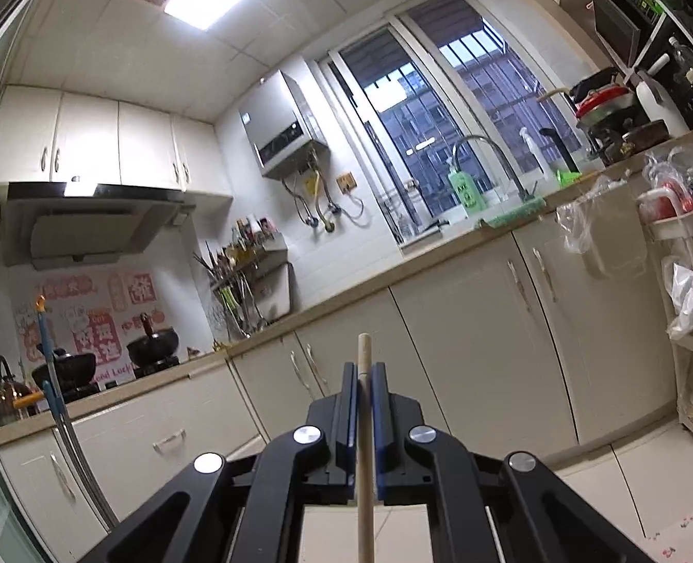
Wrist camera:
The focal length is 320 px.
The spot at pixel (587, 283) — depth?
About 2.1 ft from the camera.

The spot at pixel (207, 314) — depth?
About 6.1 ft from the camera.

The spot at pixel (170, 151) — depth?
About 5.1 ft from the camera.

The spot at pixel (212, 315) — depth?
About 6.0 ft from the camera.

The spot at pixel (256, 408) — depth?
About 4.0 ft from the camera.

